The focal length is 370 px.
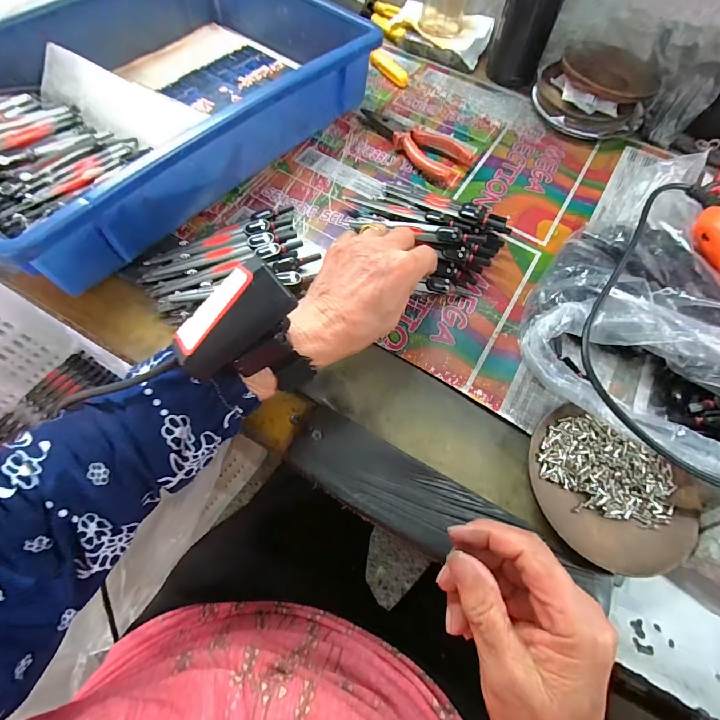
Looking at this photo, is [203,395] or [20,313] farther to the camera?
[20,313]

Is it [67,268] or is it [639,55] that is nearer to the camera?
[67,268]

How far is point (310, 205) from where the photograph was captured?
0.38 meters

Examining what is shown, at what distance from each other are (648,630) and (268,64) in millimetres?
681

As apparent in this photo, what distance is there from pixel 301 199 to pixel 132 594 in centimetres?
47.2

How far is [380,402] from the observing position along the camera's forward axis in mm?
290

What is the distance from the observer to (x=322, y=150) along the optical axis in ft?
1.37

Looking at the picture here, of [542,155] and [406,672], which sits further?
[542,155]

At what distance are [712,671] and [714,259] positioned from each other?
309mm

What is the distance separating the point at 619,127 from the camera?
447mm

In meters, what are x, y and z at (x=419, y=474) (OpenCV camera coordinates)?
(0.042, 0.081, 0.262)

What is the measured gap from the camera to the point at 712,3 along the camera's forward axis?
401mm

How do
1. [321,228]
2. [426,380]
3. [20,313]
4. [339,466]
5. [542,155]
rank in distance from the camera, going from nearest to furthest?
1. [339,466]
2. [426,380]
3. [321,228]
4. [542,155]
5. [20,313]

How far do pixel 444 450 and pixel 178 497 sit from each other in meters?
0.36

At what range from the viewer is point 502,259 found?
1.177ft

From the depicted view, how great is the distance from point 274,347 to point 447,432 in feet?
0.49

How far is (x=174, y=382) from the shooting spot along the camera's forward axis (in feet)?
0.70

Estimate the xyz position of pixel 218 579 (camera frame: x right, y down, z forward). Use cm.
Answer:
(-13.8, 21.4, 36.0)

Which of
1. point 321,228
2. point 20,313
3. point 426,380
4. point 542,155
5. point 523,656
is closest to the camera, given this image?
point 523,656

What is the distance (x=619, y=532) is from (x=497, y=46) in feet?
1.84

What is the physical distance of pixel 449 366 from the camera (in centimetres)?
30.8

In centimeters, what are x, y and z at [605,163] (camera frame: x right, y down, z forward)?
(28.9, -23.2, 43.4)

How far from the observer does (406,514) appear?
0.25 m
